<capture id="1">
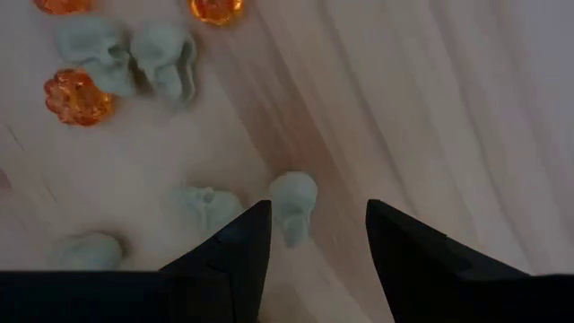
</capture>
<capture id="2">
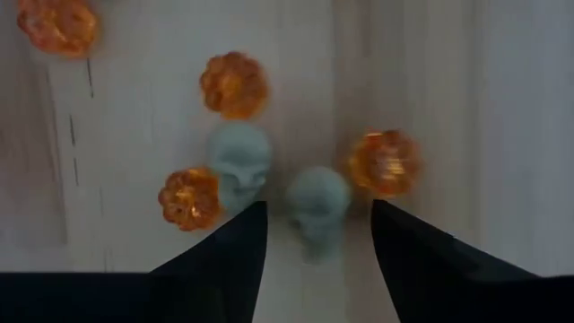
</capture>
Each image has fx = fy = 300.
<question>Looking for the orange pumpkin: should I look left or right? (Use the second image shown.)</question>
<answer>left</answer>
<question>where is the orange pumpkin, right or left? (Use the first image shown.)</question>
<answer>left</answer>
